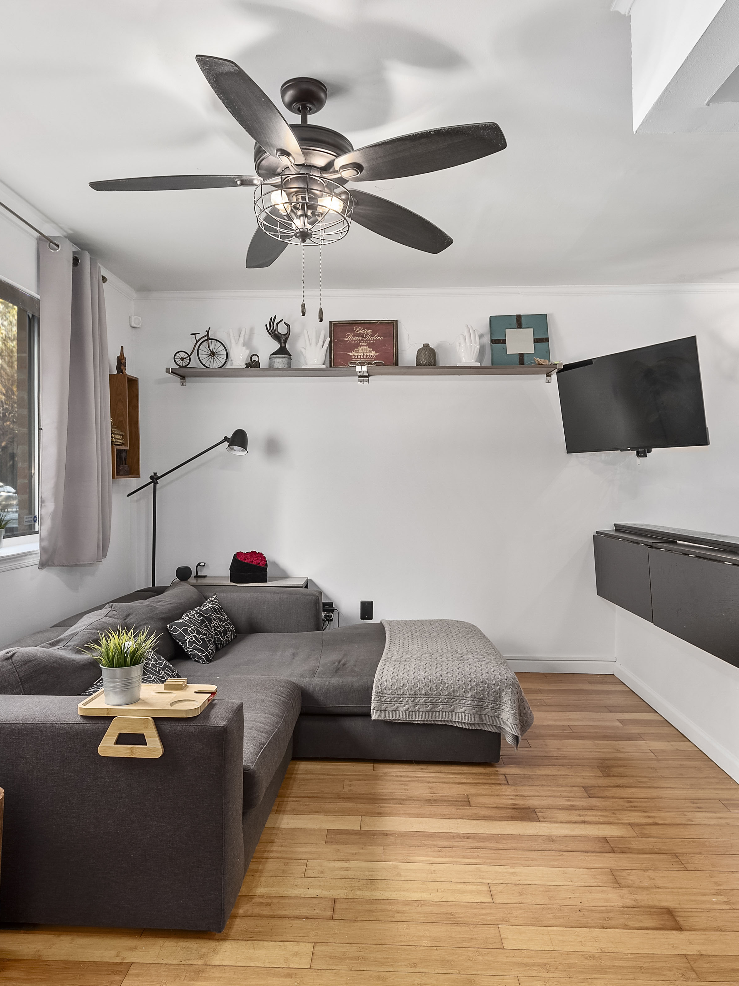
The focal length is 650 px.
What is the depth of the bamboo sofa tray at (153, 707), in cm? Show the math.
Edge pixels: (78, 711), (216, 690)
True size ≈ 35.8 cm
Apparent size = sqrt((216 - 78)^2 + (711 - 690)^2) = 140 px
Depth = focal length * true size / apparent size = 650 * 35.8 / 140 = 166.2 cm
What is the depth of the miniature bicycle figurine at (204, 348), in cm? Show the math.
Edge pixels: (172, 356), (228, 355)
True size ≈ 36.9 cm
Apparent size = sqrt((228 - 172)^2 + (356 - 355)^2) = 56 px
Depth = focal length * true size / apparent size = 650 * 36.9 / 56 = 428.3 cm
